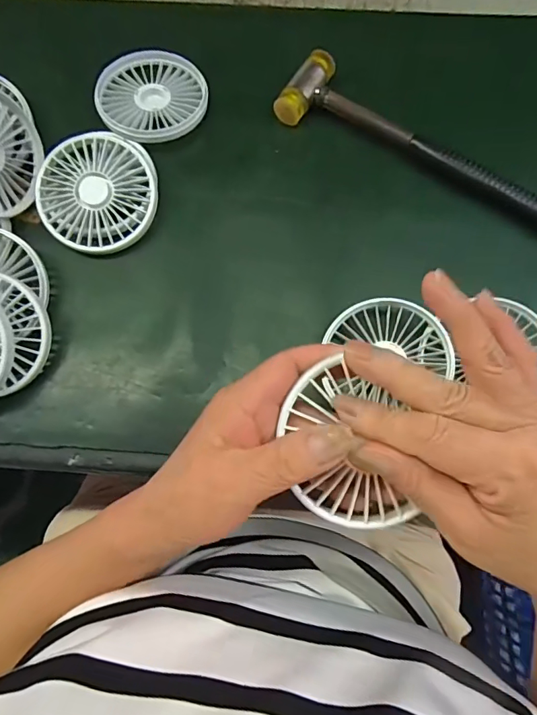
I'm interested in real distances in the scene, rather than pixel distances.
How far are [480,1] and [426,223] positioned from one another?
232 millimetres

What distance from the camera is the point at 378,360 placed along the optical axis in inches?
7.98

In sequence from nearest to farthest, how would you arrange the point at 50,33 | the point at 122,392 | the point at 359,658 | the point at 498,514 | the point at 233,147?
the point at 498,514 < the point at 359,658 < the point at 122,392 < the point at 233,147 < the point at 50,33

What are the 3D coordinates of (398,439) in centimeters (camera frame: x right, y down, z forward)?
(5.5, 3.5, 19.9)

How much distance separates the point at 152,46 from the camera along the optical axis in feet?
1.351

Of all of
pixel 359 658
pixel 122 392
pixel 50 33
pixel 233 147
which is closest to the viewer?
pixel 359 658

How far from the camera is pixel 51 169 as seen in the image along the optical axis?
1.160 ft

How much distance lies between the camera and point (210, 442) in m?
0.218

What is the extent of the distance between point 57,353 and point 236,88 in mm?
260

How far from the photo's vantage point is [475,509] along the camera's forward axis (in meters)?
0.195

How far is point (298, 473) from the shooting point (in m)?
0.202

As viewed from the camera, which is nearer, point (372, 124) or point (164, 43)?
point (372, 124)

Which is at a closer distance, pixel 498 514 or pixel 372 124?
pixel 498 514

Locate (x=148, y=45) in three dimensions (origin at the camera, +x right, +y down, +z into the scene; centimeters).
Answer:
(-10.6, -27.5, 41.2)

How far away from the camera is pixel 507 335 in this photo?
0.230m

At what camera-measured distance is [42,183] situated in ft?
1.167

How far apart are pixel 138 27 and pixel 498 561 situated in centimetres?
49.1

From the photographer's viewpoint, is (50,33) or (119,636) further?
(50,33)

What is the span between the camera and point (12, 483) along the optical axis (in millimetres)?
1071

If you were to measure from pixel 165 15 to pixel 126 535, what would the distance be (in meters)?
0.441

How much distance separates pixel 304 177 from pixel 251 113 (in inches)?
2.89

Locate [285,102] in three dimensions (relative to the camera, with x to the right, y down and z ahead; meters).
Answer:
(0.014, -0.203, 0.372)

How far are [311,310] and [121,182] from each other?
173 millimetres
